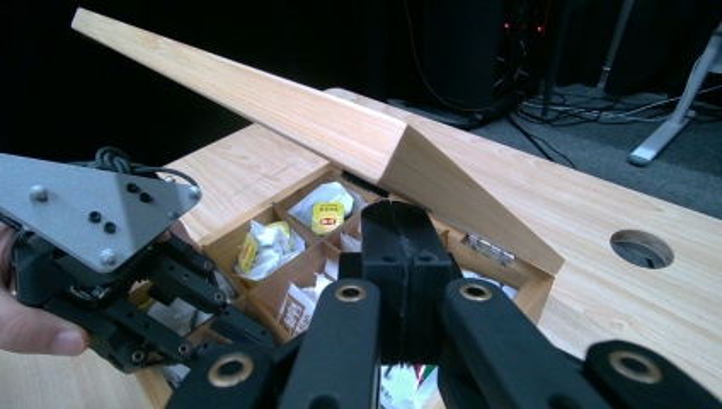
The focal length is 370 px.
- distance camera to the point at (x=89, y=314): 7.2 inches.
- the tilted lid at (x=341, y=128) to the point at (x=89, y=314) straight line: 7.2 inches.
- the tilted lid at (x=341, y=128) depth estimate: 3.0 inches.
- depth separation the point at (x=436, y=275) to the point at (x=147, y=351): 4.8 inches.
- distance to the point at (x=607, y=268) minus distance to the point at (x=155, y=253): 4.6 inches.
